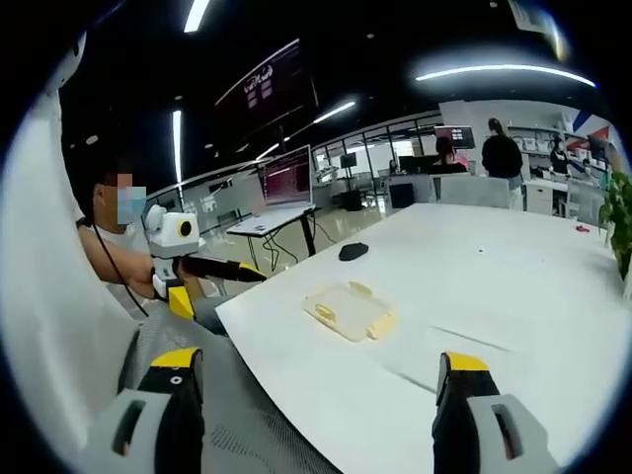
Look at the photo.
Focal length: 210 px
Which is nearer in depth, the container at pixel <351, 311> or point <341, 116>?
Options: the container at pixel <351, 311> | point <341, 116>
the container at pixel <351, 311>
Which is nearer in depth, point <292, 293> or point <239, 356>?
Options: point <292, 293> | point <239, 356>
point <239, 356>
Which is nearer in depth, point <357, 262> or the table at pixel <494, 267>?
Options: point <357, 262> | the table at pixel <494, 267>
the table at pixel <494, 267>
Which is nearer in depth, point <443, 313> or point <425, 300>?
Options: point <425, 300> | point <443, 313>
point <443, 313>
